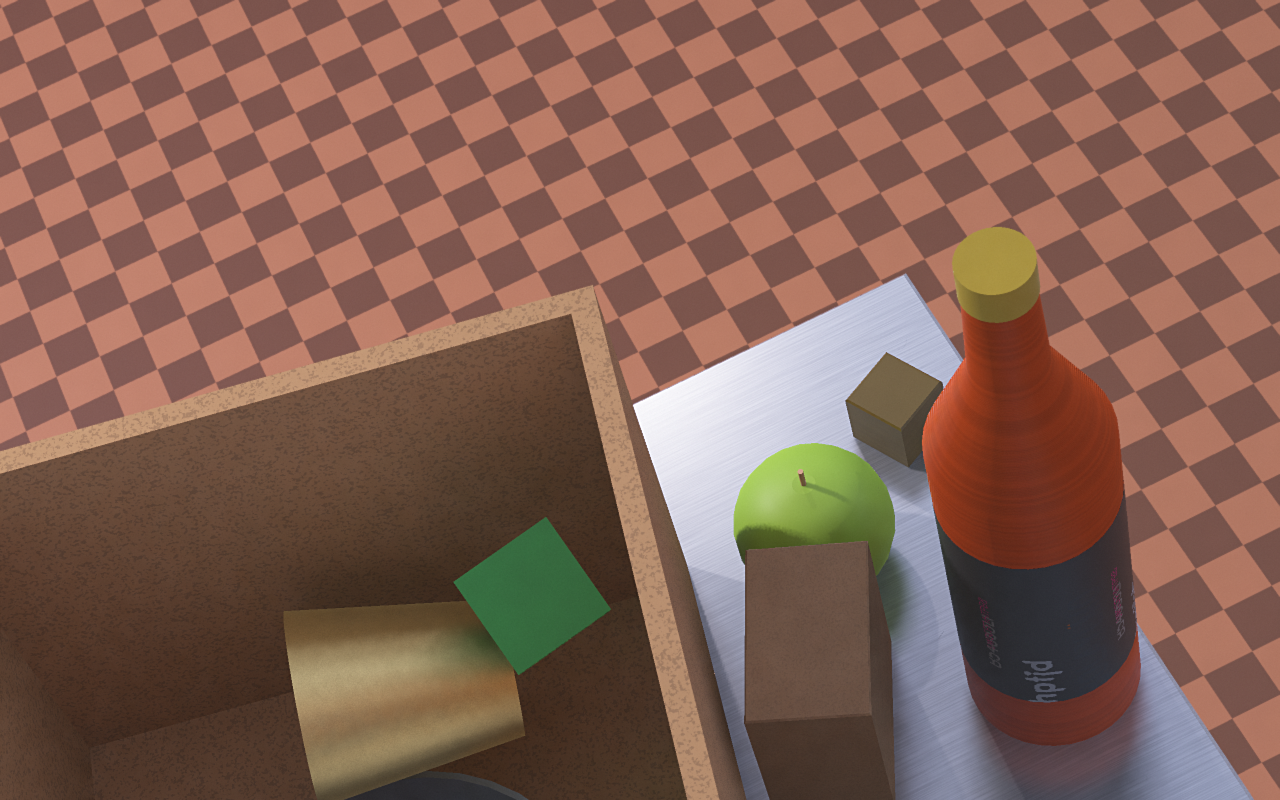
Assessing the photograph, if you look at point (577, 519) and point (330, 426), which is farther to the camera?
point (577, 519)

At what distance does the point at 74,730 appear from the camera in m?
1.318

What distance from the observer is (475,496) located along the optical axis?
1238 mm

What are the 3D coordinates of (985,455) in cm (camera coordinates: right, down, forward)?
(13.0, 2.1, 108.7)

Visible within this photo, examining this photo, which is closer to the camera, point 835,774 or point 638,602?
point 835,774

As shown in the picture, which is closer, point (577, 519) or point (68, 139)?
point (577, 519)

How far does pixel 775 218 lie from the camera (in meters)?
2.494

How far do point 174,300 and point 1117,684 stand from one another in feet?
4.895

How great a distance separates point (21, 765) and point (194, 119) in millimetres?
1534

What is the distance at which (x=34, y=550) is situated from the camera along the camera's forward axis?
1.205 metres

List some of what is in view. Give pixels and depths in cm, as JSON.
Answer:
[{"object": "box", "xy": [818, 673], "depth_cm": 118.9}, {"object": "cup", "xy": [396, 691], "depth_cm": 119.5}]

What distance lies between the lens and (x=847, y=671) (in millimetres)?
1187

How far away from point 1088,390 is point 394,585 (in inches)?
13.55

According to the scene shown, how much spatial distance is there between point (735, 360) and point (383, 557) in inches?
8.87

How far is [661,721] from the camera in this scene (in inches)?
50.70

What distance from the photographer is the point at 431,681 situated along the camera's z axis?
119.9 cm

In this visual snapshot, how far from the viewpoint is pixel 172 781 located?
1318 millimetres

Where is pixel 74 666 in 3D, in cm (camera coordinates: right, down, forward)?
(-25.1, 11.8, 128.0)
